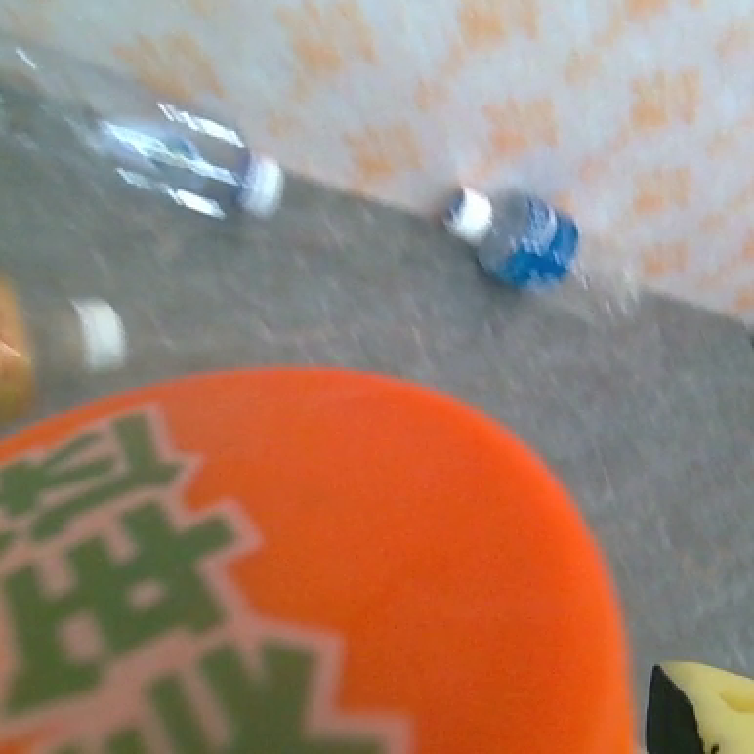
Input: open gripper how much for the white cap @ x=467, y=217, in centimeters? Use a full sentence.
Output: The physical width of the white cap @ x=467, y=217 comes out to 3.3 centimeters.
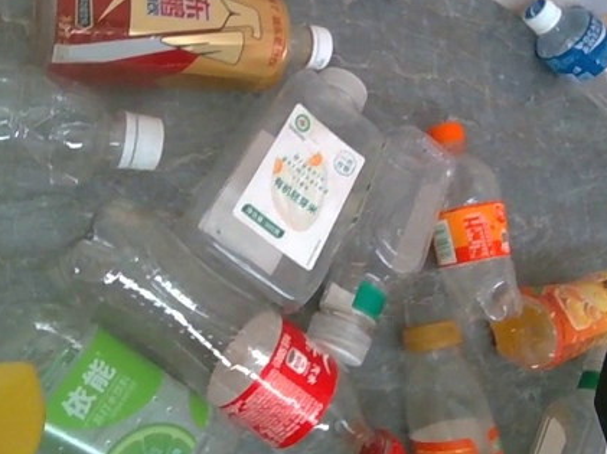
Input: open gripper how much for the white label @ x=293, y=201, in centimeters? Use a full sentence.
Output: The physical width of the white label @ x=293, y=201 comes out to 5.9 centimeters.
